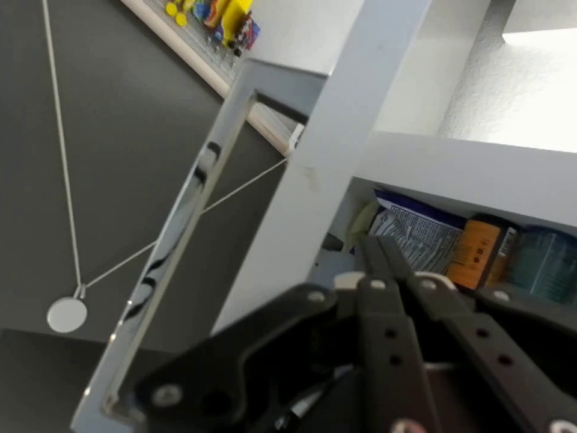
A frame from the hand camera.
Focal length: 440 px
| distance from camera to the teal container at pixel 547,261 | 346 mm |
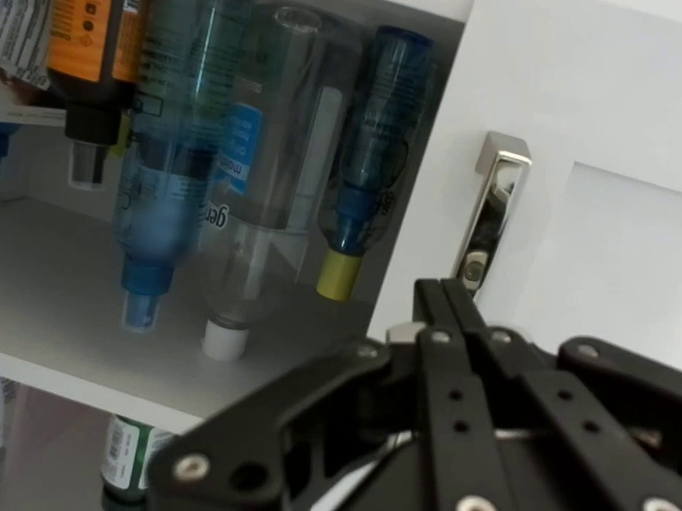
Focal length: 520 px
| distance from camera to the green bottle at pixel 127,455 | 336 mm |
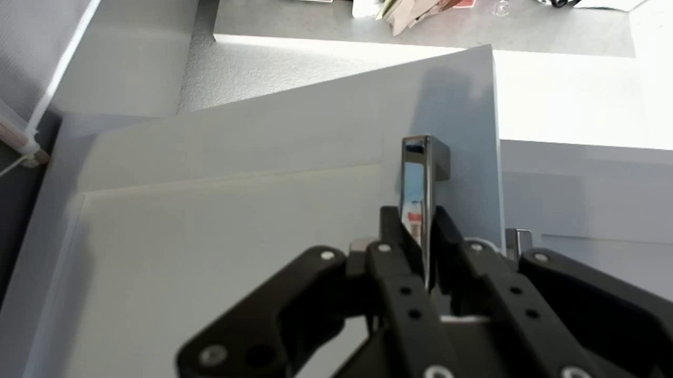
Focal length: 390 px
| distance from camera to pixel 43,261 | 344 mm |
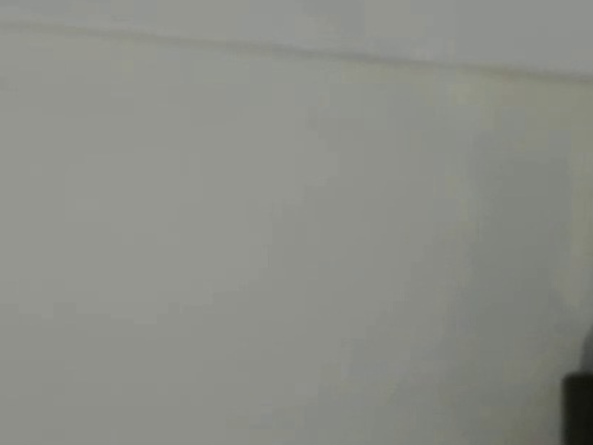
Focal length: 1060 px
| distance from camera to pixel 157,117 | 174 mm |
